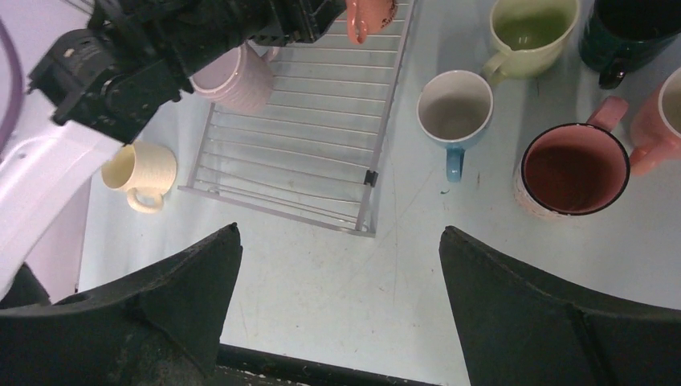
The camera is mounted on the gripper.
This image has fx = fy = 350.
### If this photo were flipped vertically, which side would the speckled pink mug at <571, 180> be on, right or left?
right

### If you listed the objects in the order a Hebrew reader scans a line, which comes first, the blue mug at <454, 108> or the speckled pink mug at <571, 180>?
the speckled pink mug

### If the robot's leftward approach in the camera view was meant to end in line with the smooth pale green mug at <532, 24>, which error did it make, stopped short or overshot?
overshot

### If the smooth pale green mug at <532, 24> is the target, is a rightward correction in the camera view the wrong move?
no

